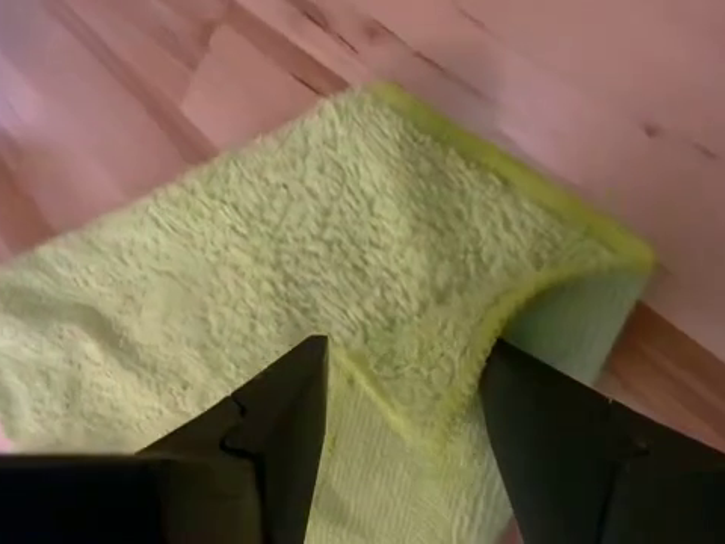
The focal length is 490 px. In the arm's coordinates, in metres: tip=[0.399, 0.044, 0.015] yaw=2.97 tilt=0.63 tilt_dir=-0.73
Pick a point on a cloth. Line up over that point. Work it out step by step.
Cloth: at (394, 402)
Where the gripper would land: (452, 346)
Gap right in the picture ≈ -0.012 m
Gap up in the picture ≈ -0.014 m
Picture right, in the arm's axes = (cos(yaw), sin(yaw)) = (cos(2.97), sin(2.97)) = (-0.985, 0.171)
Picture up, in the arm's axes = (-sin(yaw), cos(yaw)) = (-0.171, -0.985)
Move = gap right × picture right + gap up × picture up = -0.012 × (-0.985, 0.171) + (-0.014) × (-0.171, -0.985) = (0.014, 0.012) m
Goal = tip + move = (0.399, 0.044) + (0.014, 0.012) = (0.413, 0.056) m
Distance to move = √(0.014² + 0.012²) = 0.018 m
Already lined up (within 0.02 m)? 0.018 < 0.02, so yes
